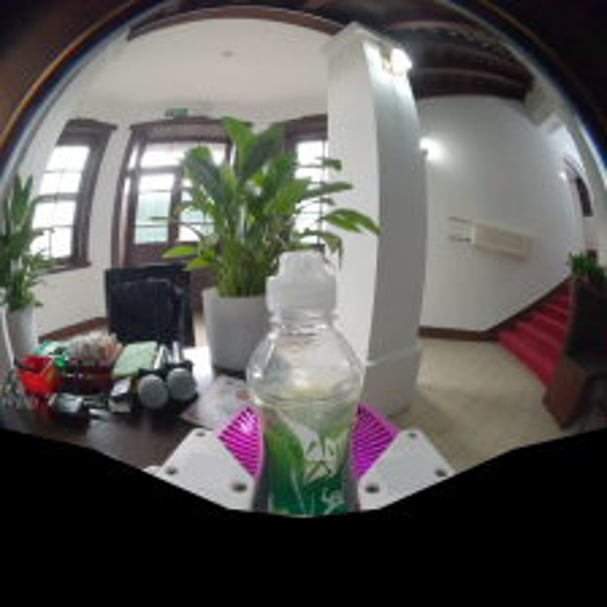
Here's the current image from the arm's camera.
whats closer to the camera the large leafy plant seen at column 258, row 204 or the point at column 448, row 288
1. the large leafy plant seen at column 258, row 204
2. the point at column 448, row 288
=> 1. the large leafy plant seen at column 258, row 204
